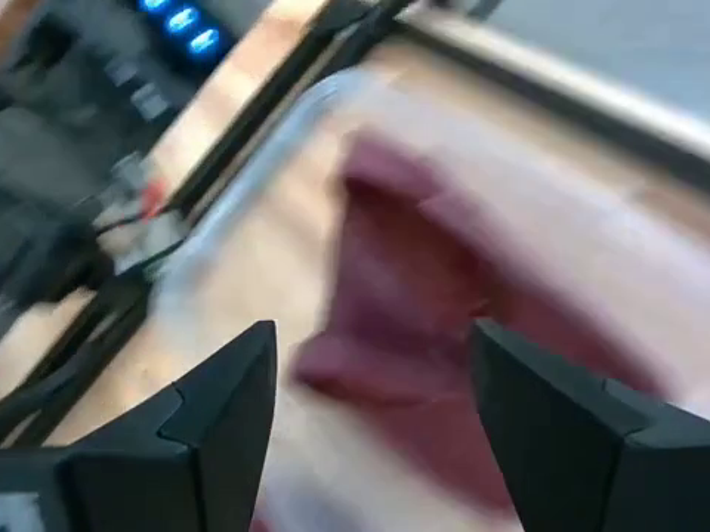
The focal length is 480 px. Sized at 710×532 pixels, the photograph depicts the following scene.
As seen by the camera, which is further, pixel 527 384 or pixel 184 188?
pixel 184 188

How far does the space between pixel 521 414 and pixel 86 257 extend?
435 millimetres

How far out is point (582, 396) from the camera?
0.07m

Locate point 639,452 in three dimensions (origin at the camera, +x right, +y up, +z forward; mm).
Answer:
(33, -22, 56)

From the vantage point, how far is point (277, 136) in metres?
0.49

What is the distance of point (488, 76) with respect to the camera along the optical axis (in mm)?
397

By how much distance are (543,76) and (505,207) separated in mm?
104

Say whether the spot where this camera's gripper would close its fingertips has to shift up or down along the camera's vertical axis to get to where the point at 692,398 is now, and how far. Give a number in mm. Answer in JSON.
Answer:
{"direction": "down", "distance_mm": 56}

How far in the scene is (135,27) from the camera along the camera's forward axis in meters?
1.79

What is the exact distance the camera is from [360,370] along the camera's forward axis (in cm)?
28.5

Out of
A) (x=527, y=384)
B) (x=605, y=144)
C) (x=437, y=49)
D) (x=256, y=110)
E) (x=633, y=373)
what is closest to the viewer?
(x=527, y=384)

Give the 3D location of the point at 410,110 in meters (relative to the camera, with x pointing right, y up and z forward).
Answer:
(0.049, 0.140, 0.434)

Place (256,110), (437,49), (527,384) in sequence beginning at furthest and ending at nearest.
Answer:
1. (256,110)
2. (437,49)
3. (527,384)

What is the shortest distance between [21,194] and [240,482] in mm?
416

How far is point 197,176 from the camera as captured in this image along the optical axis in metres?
0.51

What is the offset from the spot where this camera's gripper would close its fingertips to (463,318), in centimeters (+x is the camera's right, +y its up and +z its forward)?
(6.2, -1.5, 19.6)

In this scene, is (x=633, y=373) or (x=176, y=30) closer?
(x=633, y=373)

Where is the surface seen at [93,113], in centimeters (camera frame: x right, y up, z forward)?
(-114.0, 66.8, 204.3)

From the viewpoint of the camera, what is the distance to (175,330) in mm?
488

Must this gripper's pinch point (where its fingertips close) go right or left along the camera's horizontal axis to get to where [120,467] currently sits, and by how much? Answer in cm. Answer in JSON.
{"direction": "left", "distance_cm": 2.8}

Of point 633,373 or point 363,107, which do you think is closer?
point 633,373

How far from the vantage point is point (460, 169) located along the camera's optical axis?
1.285 feet

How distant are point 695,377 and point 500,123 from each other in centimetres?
22.2

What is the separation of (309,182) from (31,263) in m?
0.25

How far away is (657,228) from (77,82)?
2480mm

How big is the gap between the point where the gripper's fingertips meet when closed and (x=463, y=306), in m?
0.21

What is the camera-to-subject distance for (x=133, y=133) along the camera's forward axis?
1.82 meters
